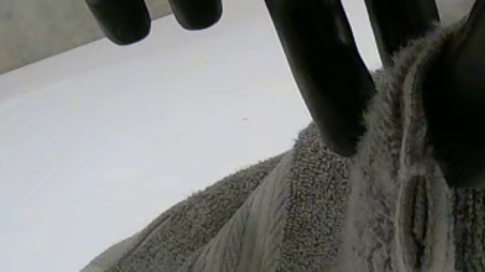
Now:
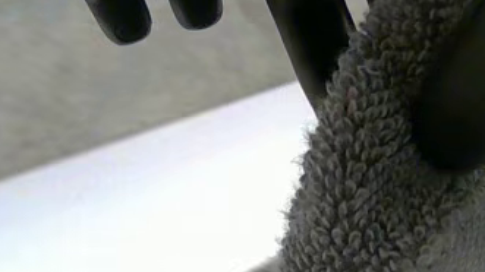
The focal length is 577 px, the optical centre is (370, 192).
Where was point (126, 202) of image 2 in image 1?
[256, 34]
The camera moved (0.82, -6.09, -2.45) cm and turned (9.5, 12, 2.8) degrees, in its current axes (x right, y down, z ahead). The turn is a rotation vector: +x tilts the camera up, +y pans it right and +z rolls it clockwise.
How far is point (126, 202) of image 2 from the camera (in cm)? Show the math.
Match in image 1: (256, 34)
Lens distortion: small
With the camera's turn undone = (256, 34) rotated by (-9.5, -12, -2.8) degrees = (123, 135)
Shift in y = 135 - 202 = -67 px
Pixels from centre = 135 - 192 = -57 px
Depth = (focal length × move down - pixels from centre × move ahead) / shift = (577 × (-6.09) - (-57) × (-2.45)) / (-67) = (-3513.93 - 139.65) / (-67) = -3653.58 / (-67) = 54.5 cm
